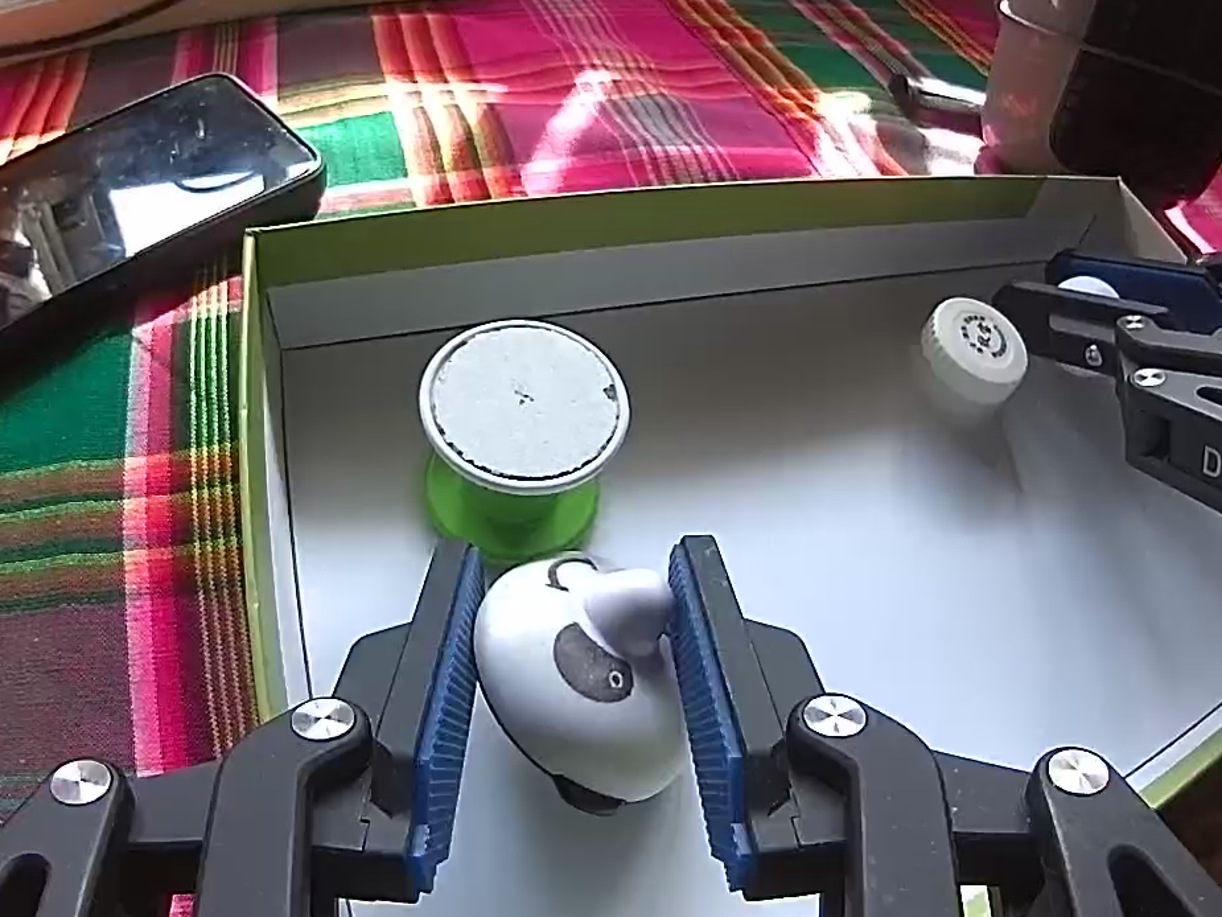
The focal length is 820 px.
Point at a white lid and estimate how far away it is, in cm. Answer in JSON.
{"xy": [523, 407], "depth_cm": 13.0}
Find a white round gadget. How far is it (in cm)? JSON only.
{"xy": [971, 354], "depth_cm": 16.9}
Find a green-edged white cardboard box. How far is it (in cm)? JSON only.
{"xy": [1002, 587], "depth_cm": 15.3}
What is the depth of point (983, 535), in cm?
16.1
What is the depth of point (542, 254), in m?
0.17
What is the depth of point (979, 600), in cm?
15.1
